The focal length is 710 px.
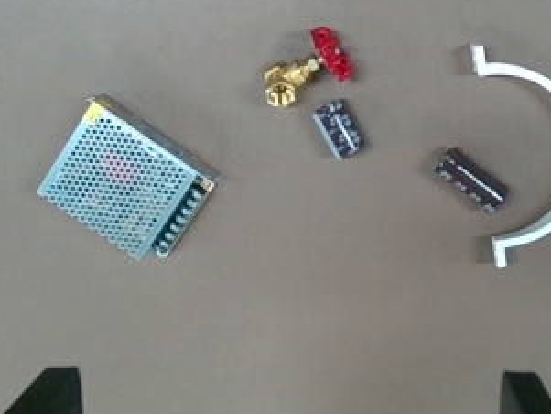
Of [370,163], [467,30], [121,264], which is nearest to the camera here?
[467,30]

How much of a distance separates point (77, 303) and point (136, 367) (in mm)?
84

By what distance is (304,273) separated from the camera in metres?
0.673

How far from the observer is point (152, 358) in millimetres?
713

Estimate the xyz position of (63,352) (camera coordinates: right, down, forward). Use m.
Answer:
(-0.204, 0.139, 0.722)

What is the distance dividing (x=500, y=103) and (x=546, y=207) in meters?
0.105

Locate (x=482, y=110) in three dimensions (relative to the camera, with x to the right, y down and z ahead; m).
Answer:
(0.184, -0.086, 0.615)

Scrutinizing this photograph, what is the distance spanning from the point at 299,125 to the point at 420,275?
179 mm

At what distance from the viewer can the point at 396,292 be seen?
2.186 ft

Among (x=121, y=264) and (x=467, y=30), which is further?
(x=121, y=264)

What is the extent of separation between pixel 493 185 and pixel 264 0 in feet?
0.847

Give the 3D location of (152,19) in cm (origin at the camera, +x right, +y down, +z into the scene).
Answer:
(-10.9, -16.8, 63.0)

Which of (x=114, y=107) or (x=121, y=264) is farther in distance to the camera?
(x=121, y=264)

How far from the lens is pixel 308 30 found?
0.616 metres

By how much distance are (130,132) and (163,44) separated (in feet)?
0.280

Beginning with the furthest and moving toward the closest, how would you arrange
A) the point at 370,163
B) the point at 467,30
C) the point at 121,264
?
the point at 121,264 → the point at 370,163 → the point at 467,30

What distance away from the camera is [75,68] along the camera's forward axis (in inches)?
25.58

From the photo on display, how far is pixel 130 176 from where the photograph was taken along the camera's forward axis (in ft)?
2.073

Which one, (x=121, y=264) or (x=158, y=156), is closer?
(x=158, y=156)

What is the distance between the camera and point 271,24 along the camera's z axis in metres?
0.619

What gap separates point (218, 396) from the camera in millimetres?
715

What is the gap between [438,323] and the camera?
66.9 centimetres

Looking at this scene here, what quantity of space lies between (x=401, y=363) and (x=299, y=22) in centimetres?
33.3
